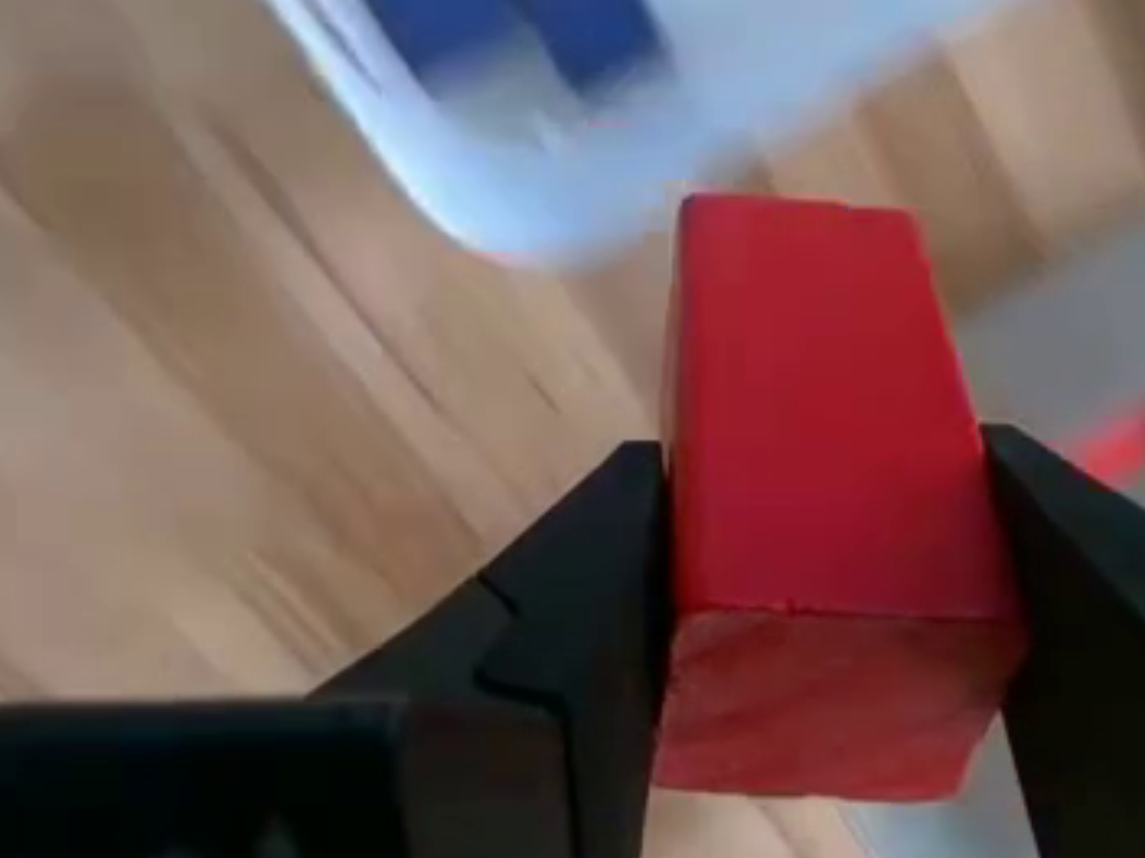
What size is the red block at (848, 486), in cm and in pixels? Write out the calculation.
Actual size: about 6.1 cm
Edges: (836, 797), (860, 207)
Size in pixels = sqrt((860 - 836)^2 + (797 - 207)^2) = 590 px
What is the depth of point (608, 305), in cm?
27.8
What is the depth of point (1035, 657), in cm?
8.0
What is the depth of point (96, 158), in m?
0.234
